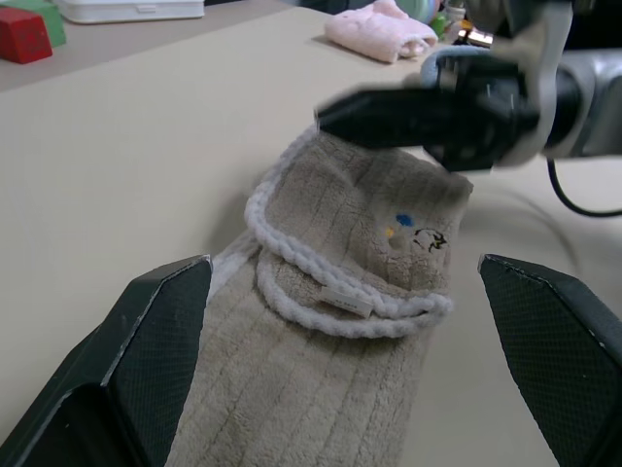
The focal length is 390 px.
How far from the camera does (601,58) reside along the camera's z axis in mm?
201

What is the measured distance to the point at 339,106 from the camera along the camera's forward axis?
0.187m

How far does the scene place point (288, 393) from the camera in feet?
0.493

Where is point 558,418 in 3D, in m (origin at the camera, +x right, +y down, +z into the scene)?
(0.046, 0.034, 0.070)

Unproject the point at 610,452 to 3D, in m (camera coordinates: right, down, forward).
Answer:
(0.046, 0.034, 0.058)

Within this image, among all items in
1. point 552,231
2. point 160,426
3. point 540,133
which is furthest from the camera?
point 552,231

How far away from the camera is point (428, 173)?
24.2 cm

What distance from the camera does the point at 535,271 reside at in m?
0.081

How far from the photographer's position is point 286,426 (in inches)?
5.55

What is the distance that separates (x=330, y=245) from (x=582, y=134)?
0.511 feet

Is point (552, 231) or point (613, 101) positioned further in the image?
point (552, 231)

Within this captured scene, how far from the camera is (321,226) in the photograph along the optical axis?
0.203m

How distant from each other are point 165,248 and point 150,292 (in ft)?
0.464

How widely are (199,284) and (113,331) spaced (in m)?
0.032

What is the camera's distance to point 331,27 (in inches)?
22.37

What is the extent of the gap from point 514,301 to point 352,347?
9.3 cm

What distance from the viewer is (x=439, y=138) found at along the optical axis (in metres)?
0.188

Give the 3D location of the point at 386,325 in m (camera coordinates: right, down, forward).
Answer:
(0.033, 0.040, 0.168)

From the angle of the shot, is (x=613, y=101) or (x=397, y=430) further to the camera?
(x=613, y=101)

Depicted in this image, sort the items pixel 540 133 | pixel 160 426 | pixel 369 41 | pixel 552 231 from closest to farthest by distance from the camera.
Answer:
pixel 160 426, pixel 540 133, pixel 552 231, pixel 369 41

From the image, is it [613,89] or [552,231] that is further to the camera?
[552,231]

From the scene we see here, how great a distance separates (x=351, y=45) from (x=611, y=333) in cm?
57.7
